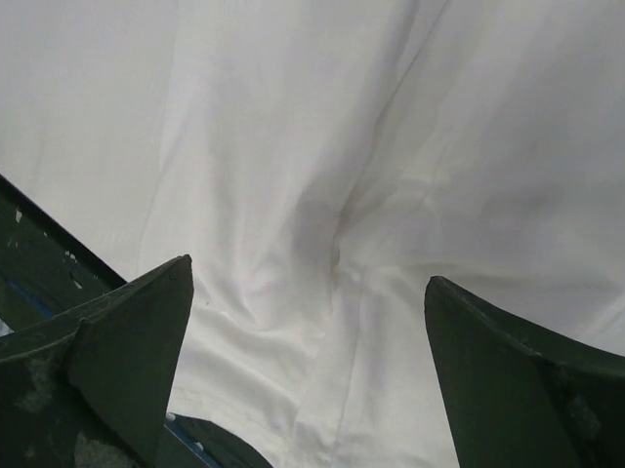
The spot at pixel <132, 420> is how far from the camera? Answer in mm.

103 millimeters

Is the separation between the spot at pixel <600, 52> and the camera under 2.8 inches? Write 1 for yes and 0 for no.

0

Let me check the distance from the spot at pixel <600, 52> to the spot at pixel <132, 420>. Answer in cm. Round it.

18 centimeters

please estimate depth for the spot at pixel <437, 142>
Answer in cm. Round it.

17 centimeters

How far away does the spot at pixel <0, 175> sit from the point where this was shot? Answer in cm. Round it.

31 centimeters

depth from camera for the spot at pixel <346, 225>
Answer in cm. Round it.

20 centimeters

